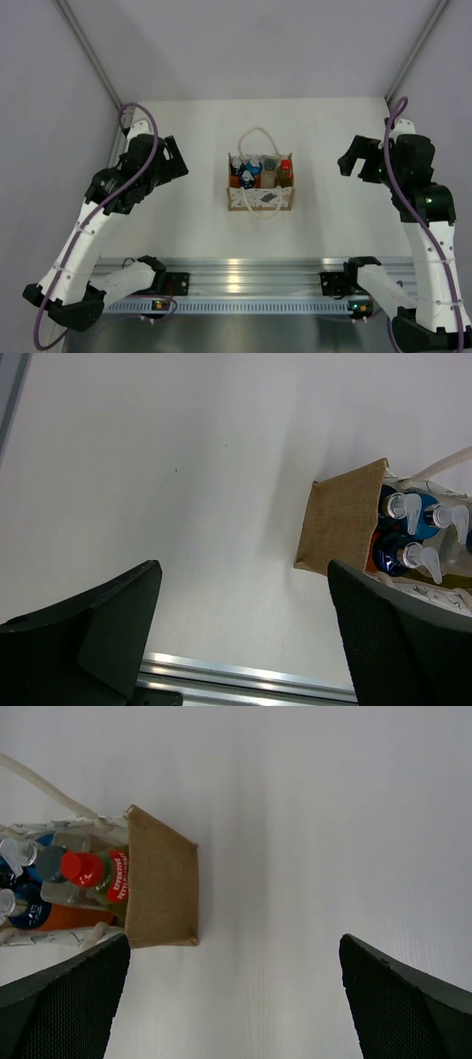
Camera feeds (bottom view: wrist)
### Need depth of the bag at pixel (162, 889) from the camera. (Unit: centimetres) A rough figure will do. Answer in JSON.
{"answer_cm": 39}

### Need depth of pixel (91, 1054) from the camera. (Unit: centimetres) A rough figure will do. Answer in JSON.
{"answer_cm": 11}

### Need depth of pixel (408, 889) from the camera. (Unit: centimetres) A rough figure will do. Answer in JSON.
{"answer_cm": 40}

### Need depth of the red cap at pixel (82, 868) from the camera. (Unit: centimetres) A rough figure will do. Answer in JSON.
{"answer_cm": 29}

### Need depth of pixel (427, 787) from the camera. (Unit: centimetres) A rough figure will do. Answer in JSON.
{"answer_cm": 41}

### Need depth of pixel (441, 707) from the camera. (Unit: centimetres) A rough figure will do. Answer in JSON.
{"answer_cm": 42}

